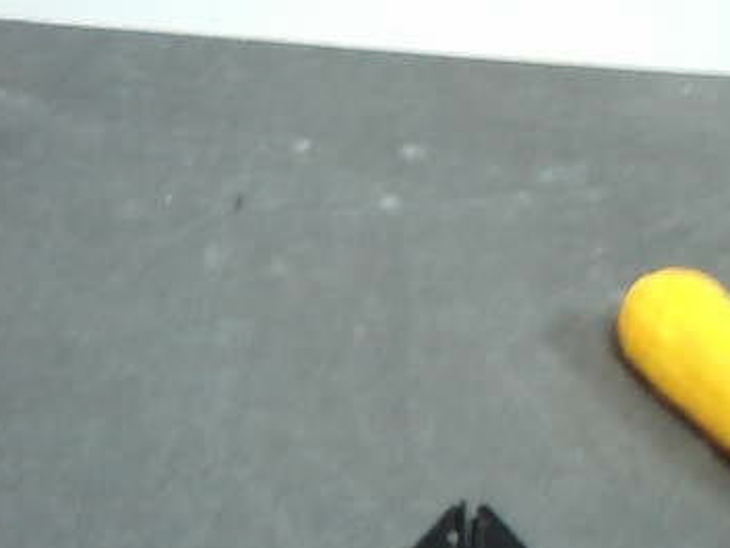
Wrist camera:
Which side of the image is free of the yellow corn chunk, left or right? Left.
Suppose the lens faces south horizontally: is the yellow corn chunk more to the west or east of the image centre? West.
